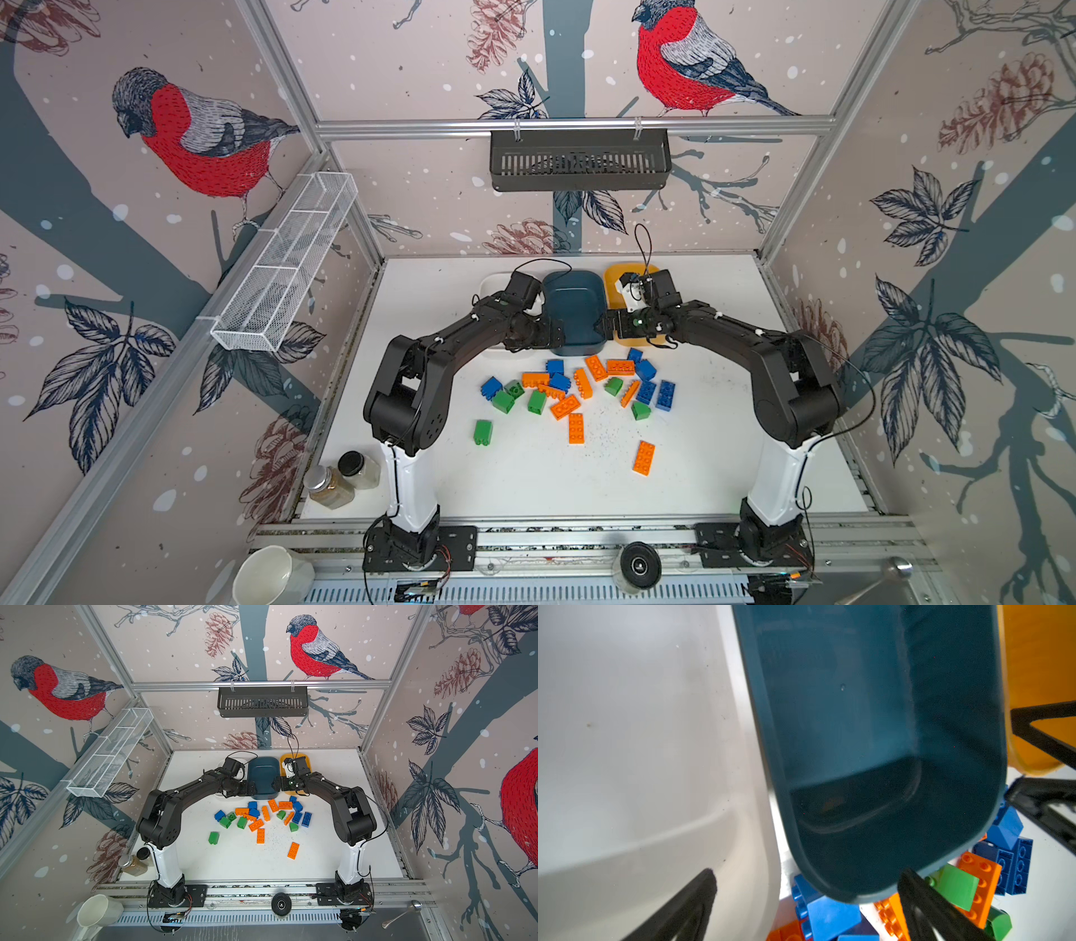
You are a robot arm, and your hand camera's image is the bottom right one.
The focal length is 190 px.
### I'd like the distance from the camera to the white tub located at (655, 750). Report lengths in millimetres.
116

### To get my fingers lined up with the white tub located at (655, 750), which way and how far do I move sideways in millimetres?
92 left

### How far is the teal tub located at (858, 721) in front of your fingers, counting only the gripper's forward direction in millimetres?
102

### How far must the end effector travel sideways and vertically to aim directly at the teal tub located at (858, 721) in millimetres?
48 right, then 48 up

